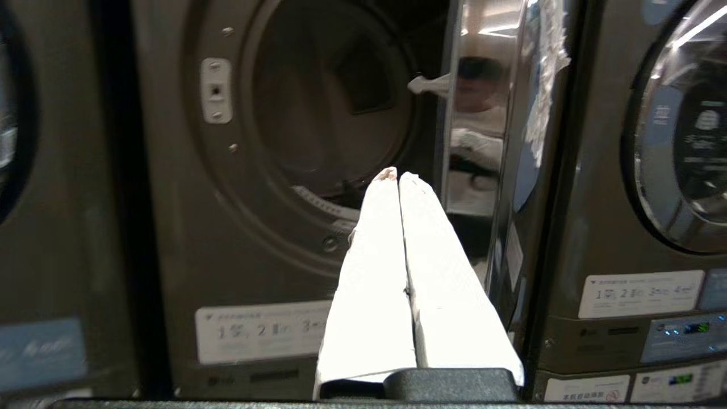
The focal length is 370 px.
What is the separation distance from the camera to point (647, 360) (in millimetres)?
813

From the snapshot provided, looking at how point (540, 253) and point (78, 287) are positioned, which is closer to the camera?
point (78, 287)

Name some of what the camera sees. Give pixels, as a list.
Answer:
- door (483,113)

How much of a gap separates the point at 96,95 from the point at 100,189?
120mm

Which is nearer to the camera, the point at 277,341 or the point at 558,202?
the point at 277,341

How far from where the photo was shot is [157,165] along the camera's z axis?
0.49 m

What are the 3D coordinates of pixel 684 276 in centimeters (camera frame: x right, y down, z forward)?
(66.1, 14.2, 76.5)

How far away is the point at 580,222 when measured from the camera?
703mm

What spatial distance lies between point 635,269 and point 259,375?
2.412 ft

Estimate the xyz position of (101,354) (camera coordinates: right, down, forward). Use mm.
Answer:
(-383, 214, 537)

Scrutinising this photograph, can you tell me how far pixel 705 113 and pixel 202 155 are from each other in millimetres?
846

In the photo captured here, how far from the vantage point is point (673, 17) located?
0.59 meters

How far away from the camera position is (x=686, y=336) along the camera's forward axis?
0.82 m

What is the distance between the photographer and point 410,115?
1.986ft

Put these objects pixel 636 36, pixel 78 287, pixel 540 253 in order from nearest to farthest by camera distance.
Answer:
pixel 78 287 → pixel 636 36 → pixel 540 253

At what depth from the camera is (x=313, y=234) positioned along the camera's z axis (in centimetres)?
58.2

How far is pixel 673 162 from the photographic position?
68.2cm

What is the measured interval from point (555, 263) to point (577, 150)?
0.23m
